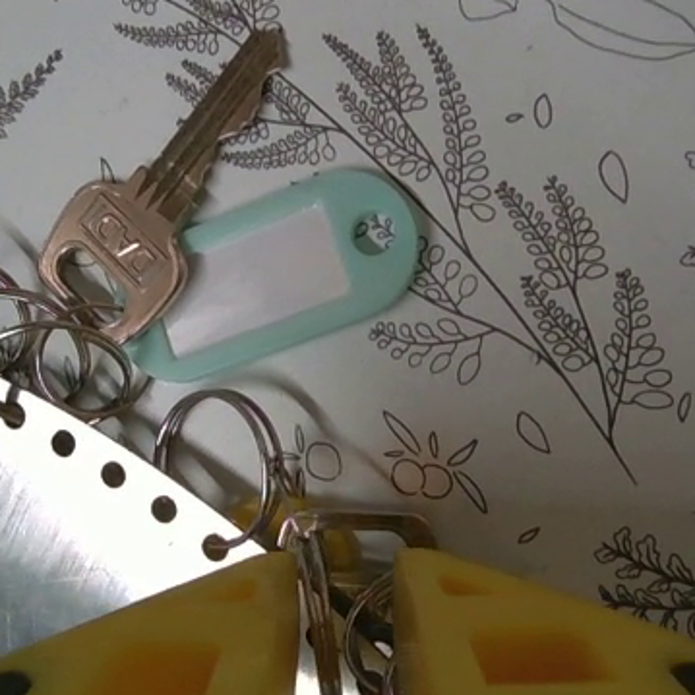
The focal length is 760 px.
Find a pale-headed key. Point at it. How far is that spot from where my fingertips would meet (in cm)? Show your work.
Where the fingertips would meet: at (346, 585), depth ≈ 9.3 cm
Pale-headed key: at (126, 225), depth ≈ 11.8 cm
Forward = object depth − fingertip depth = 11.8 − 9.3 = 2.5 cm
Right of the fingertips ≈ -3.4 cm
Down from the fingertips ≈ -4.7 cm
Distance = √(forward² + right² + down²) = √(2.5² + (-3.4)² + (-4.7)²) = 6.3 cm
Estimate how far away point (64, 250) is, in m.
0.121
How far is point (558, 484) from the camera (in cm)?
10.5
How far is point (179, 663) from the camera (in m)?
0.072
